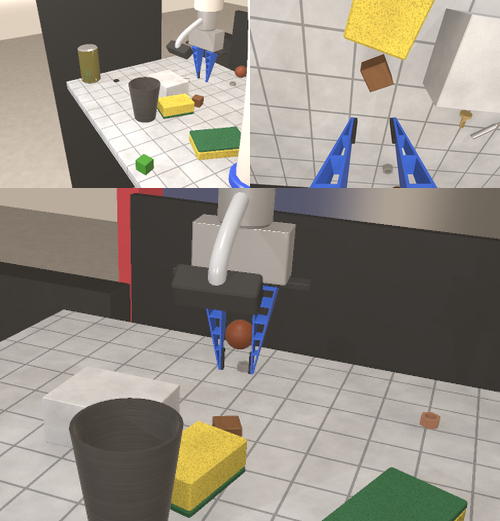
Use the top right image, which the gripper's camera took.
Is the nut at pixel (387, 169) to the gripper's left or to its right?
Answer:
Should be right.
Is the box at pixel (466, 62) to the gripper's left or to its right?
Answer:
Should be right.
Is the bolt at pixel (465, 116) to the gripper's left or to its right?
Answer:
Should be right.
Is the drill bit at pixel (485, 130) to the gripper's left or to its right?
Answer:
Should be right.
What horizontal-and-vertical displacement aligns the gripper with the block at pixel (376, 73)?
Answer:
0.003 m to the right and 0.015 m up to line up with the block at pixel (376, 73).
